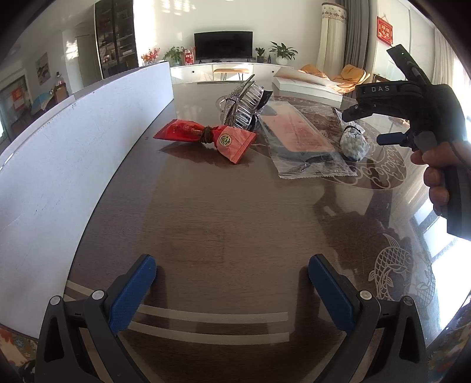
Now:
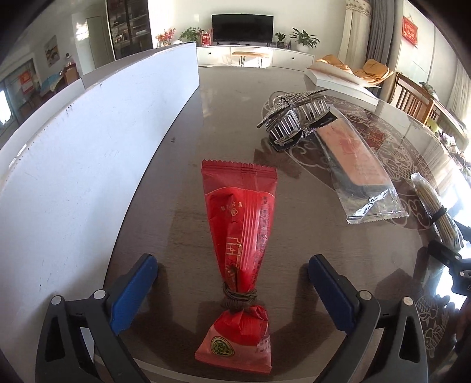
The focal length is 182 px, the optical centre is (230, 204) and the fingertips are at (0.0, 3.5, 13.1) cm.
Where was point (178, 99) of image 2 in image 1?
[153, 108]
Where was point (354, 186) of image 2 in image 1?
[290, 152]
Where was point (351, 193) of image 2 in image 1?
[286, 158]
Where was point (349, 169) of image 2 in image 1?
[287, 142]
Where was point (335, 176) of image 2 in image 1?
[272, 148]
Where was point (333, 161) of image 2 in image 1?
[272, 138]
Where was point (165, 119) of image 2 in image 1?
[141, 124]
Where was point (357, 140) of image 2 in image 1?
[302, 123]
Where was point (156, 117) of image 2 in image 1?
[131, 124]
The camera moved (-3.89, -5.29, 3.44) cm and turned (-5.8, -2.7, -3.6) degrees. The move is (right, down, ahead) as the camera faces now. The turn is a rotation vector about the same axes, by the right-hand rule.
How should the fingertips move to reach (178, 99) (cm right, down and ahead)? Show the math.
Same point in image 1: (153, 108)
Lens distortion: too large to triangulate
Depth ≈ 22.7 cm
Right of the camera ≈ -7.6 cm
Down from the camera ≈ -15.3 cm
Offset = (right, down, depth) - fingertips = (-7.6, -15.3, 22.7) - (0.0, 3.5, 13.1) = (-7.6, -18.8, 9.6) cm
Between the fingers? no
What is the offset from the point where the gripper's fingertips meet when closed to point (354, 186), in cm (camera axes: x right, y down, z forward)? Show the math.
Same point in image 1: (290, 152)
Lens distortion: large, but it mostly cancels out here
Corrected for the turn = (290, 152) rotated by (5.8, 2.7, 3.6) degrees = (306, 135)
Shift in y = 135 - 186 = -51 px
Pixels from centre = 135 - 204 = -69 px
Depth = (focal length × move down - pixels from centre × move ahead) / shift = (182 × (-5.29) - (-69) × 3.44) / (-51) = (-962.78 - (-237.36)) / (-51) = -725.42 / (-51) = 14.2 cm
Right of the camera ≈ 11.7 cm
Down from the camera ≈ -1.7 cm
Offset = (right, down, depth) - fingertips = (11.7, -1.7, 14.2) - (0.0, 3.5, 13.1) = (11.7, -5.2, 1.1) cm
Between the fingers? no
